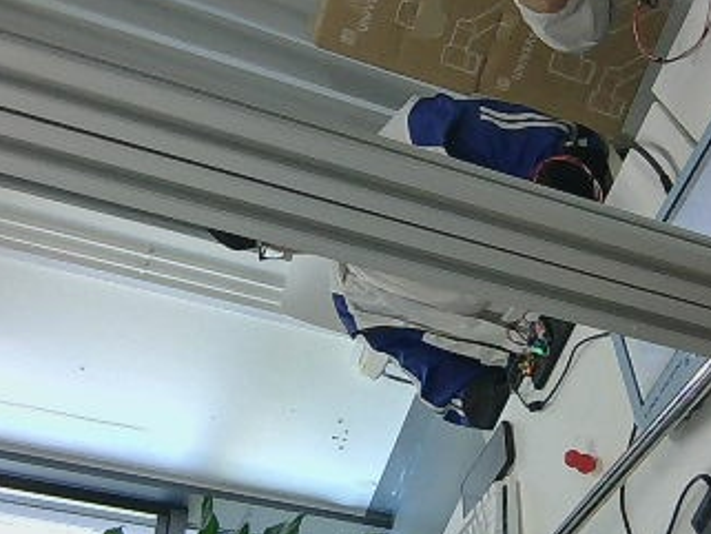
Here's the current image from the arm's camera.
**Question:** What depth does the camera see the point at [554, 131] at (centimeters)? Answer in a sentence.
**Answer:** The distance between the lens and the point at [554, 131] is 161.6 centimeters.

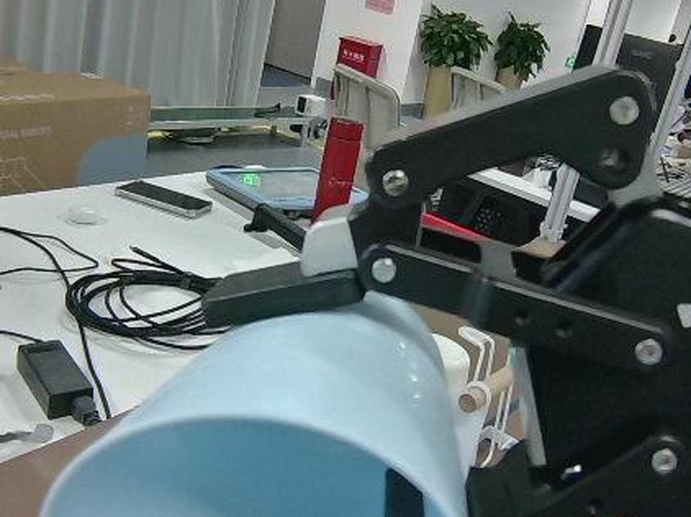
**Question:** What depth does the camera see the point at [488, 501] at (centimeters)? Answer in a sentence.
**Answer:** The distance between the lens and the point at [488, 501] is 14.0 centimeters.

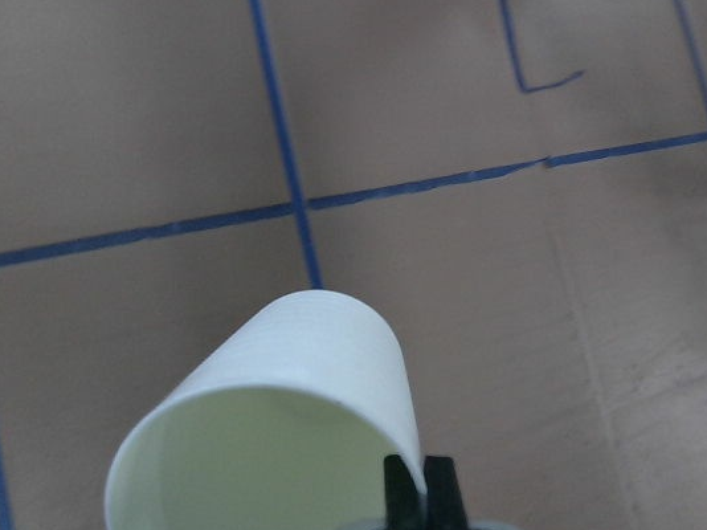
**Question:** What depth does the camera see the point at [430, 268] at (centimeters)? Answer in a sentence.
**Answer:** The distance between the lens and the point at [430, 268] is 51.4 centimeters.

